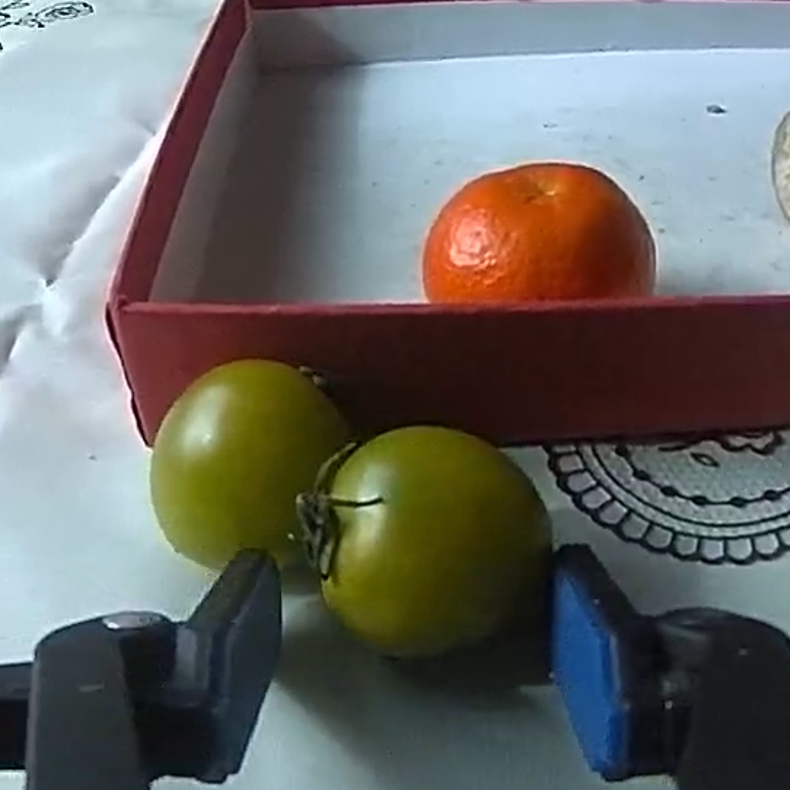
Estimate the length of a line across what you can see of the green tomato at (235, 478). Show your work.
Actual size ~ 3.4 cm
Edge pixels: (198, 563), (286, 365)
Apparent size = sqrt((286 - 198)**2 + (563 - 365)**2) = 217 px
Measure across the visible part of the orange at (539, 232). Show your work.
Actual size ~ 4.2 cm
Edge pixels: (428, 235), (649, 230)
Apparent size = sqrt((649 - 428)**2 + (235 - 230)**2) = 221 px
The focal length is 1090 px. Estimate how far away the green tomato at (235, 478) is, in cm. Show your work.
Distance = focal length * actual size / apparent size = 1090 * 3.4 / 217 = 17.1 cm
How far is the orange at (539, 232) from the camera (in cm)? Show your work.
Distance = focal length * actual size / apparent size = 1090 * 4.2 / 221 = 20.7 cm
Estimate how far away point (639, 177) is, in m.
0.272
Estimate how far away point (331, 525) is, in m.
0.145
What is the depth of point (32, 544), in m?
0.183
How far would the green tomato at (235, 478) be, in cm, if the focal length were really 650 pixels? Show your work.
Distance = focal length * actual size / apparent size = 650 * 3.4 / 217 = 10.2 cm
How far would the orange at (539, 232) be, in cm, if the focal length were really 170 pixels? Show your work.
Distance = focal length * actual size / apparent size = 170 * 4.2 / 221 = 3.2 cm
